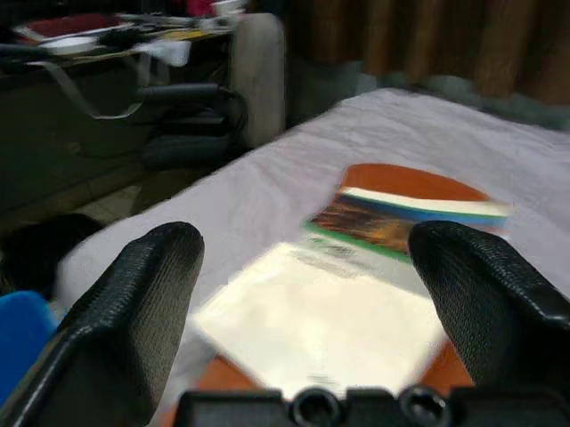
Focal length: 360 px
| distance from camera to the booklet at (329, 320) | 0.300 m |
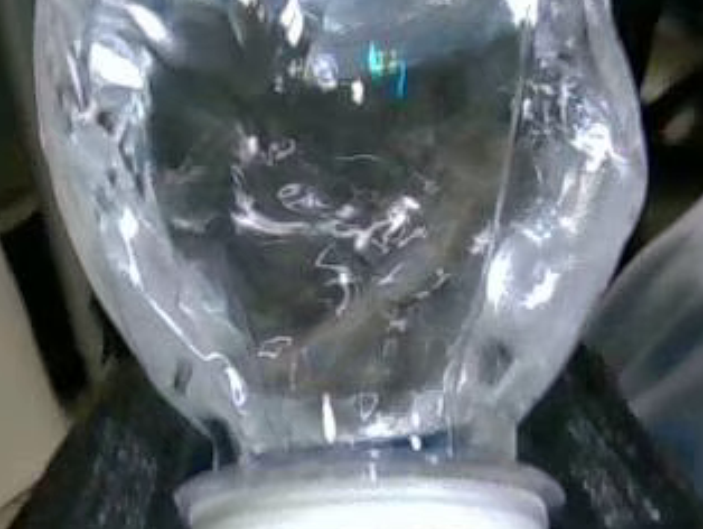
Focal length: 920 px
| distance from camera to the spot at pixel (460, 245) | 0.073 m |
